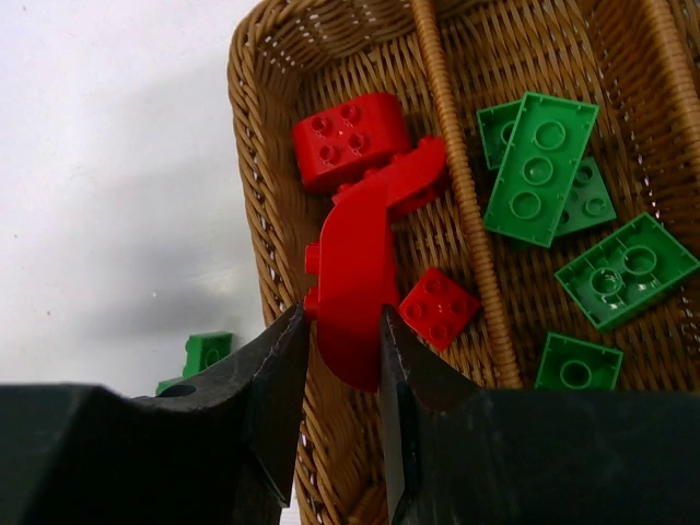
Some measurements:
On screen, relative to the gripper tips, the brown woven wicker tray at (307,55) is higher.
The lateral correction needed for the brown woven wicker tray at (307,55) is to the left.
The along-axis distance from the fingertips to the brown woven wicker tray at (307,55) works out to 16.8 cm.
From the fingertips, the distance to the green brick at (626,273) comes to 13.2 cm.
